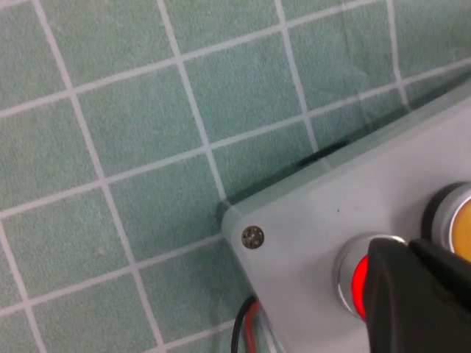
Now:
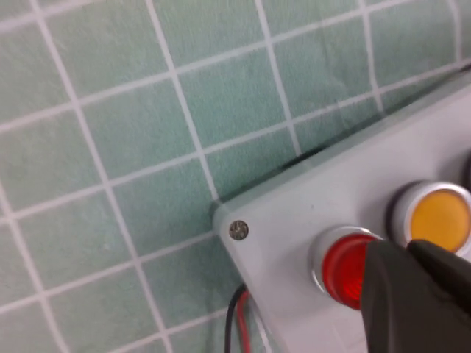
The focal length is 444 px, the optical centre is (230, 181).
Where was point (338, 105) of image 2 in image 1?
[359, 97]
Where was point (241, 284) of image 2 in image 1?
[251, 295]
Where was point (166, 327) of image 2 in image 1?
[165, 341]
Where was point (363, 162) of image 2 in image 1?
[397, 160]
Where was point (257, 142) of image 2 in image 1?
[270, 137]
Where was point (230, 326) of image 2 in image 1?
[237, 340]
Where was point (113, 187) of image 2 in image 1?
[110, 185]
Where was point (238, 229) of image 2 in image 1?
[252, 235]
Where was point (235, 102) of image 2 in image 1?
[247, 93]
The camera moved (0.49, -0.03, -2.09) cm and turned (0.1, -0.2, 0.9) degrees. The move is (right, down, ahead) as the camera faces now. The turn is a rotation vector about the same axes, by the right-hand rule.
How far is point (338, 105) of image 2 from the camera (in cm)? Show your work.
Match in image 1: (359, 97)
Lens distortion: small
Without the rotation = (359, 97) rotated by (-0.1, 0.2, -0.9) degrees = (359, 96)
Disparity in x = 359 - 338 = 21 px
Pixels from centre = 359 - 230 = 129 px
Depth = (focal length * move right - pixels from centre * move ahead) / disparity = (444 * 0.49 - 129 * (-2.09)) / 21 = (217.56 - (-269.61)) / 21 = 487.17 / 21 = 23.2 cm
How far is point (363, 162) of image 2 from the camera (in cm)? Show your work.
Match in image 1: (397, 160)
Lens distortion: small
Without the rotation = (397, 160) rotated by (-0.1, 0.2, -0.9) degrees = (398, 158)
Disparity in x = 398 - 363 = 35 px
Pixels from centre = 398 - 230 = 168 px
Depth = (focal length * move right - pixels from centre * move ahead) / disparity = (444 * 0.49 - 168 * (-2.09)) / 35 = (217.56 - (-351.12)) / 35 = 568.68 / 35 = 16.2 cm
